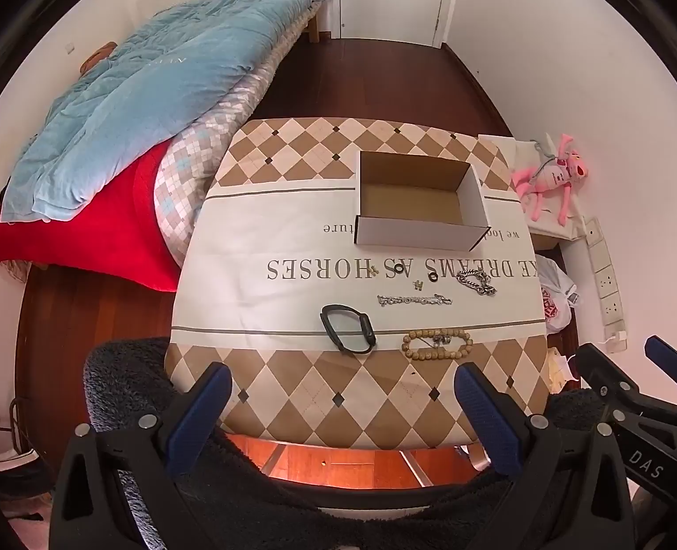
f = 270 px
Question: Which of the table @ (x=295, y=383) and point (x=216, y=189) is at the front, depth-wise?
Answer: the table @ (x=295, y=383)

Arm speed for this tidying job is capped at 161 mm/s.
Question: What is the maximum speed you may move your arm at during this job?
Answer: 161 mm/s

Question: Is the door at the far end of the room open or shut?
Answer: Shut

Question: For this image, determine the depth of point (x=452, y=421).
Answer: 11.4 inches

Question: Give me the depth of the pink plush toy @ (x=556, y=175).
Answer: 26.0 inches

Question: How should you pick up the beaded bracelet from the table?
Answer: Gently, without stretching its string

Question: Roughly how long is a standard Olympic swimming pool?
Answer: An Olympic swimming pool is 50 metres long.

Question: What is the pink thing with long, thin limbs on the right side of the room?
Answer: A plush toy

